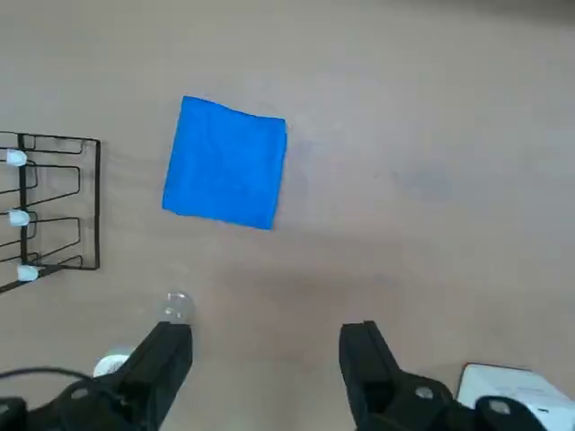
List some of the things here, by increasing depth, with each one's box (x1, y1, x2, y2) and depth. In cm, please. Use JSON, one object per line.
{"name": "blue cloth", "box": [163, 96, 287, 229], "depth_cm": 56.7}
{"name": "black wire rack", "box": [0, 131, 102, 278], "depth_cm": 60.9}
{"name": "clear plastic bottle", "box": [93, 292, 194, 377], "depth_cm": 62.0}

